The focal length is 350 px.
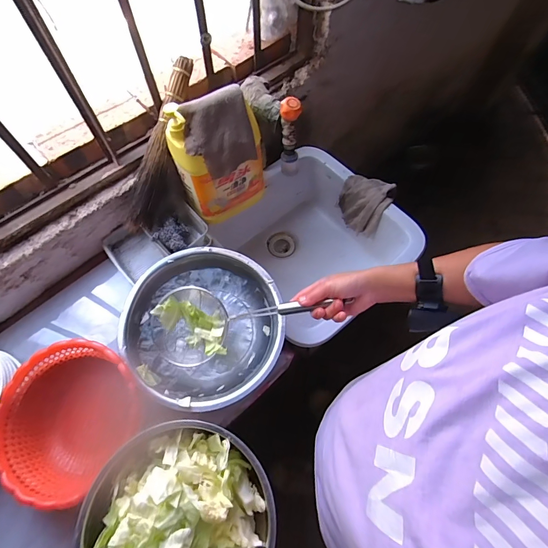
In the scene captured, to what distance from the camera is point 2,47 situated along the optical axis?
0.650 metres

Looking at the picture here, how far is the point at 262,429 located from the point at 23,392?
872 mm

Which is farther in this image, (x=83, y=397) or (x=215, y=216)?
(x=215, y=216)

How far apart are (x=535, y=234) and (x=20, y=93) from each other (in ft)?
7.116

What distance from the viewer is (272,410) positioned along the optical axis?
1352 mm

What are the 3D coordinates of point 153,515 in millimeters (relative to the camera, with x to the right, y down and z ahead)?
(-139, 277, 403)

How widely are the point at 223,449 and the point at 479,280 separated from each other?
0.390 metres

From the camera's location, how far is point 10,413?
64.4 cm

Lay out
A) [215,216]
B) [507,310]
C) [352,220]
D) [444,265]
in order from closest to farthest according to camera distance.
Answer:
[507,310] → [444,265] → [215,216] → [352,220]

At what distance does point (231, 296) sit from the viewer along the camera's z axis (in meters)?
0.780

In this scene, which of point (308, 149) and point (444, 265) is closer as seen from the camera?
point (444, 265)

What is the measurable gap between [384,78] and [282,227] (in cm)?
63.1

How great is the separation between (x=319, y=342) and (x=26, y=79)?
0.805 m

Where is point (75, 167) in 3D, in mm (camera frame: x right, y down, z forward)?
(-425, -228, 751)

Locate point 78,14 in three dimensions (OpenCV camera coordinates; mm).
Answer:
(-375, -497, 673)

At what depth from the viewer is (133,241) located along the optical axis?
86.7 cm

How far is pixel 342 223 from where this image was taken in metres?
1.084

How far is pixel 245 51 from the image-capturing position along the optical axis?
870mm

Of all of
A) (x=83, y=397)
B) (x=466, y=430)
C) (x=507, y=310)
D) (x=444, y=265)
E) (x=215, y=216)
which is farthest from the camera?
(x=215, y=216)

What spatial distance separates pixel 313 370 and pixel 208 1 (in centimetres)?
120.9

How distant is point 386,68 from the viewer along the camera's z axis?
1156mm

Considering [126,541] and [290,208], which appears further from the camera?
[290,208]

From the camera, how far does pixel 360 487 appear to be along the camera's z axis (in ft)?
1.083
